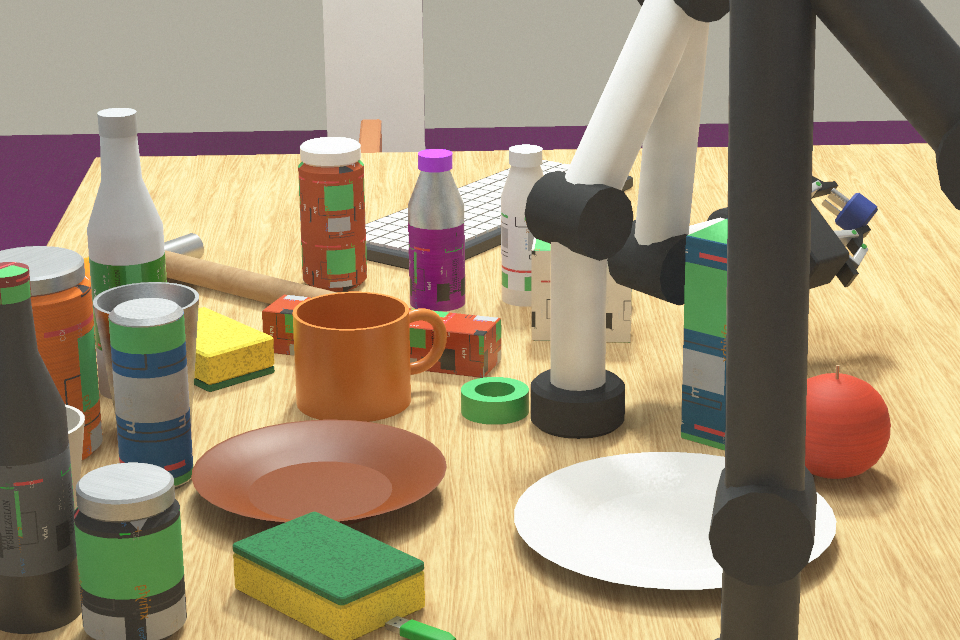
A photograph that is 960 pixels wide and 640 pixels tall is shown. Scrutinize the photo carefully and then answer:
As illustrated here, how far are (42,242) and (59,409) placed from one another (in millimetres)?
3947

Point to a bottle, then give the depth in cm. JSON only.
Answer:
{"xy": [436, 236], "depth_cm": 179.2}

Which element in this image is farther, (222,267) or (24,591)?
(222,267)

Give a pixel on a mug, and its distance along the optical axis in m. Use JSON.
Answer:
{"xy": [358, 357], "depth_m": 1.600}

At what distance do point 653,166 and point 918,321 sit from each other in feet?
1.18

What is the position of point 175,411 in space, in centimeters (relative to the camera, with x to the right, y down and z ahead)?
(-21.8, 6.5, 148.0)

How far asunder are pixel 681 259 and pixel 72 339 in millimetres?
469

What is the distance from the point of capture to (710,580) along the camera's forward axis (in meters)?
1.33

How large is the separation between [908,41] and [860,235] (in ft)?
2.32

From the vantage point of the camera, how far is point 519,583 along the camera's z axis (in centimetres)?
135.7

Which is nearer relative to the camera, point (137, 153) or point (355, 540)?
point (355, 540)

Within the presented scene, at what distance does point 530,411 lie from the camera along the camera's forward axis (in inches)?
63.45

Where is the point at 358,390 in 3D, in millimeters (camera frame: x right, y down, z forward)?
(-94, 55, 1609)

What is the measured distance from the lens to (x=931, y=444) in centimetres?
156.7

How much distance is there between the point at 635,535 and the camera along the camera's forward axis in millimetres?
1414

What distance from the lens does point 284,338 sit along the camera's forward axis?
175.6 cm

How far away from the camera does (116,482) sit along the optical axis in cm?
126.8

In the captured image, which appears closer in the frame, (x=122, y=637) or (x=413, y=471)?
(x=122, y=637)

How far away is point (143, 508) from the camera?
1.25m
